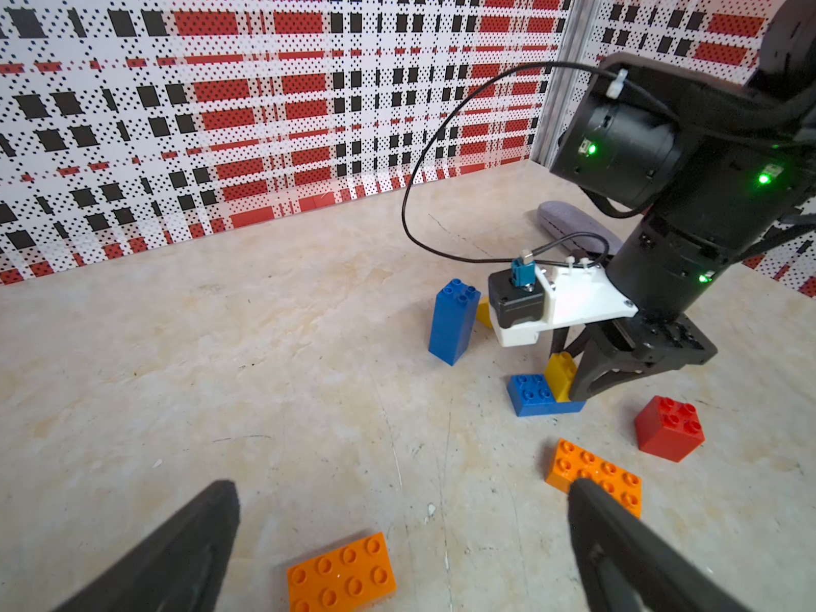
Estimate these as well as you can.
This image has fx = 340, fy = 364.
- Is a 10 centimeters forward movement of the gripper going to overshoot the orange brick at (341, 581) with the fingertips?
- yes
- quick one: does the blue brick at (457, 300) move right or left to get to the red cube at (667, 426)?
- right
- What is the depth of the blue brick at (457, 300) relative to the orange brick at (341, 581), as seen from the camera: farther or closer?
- farther
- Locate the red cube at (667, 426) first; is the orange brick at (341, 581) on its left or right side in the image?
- left
